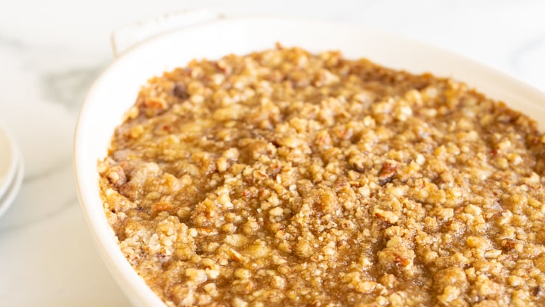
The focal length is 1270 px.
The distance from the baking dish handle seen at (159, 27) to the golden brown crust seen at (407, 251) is 216 mm.
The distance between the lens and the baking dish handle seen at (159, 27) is 692 mm.
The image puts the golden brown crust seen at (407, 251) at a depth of 568 mm.
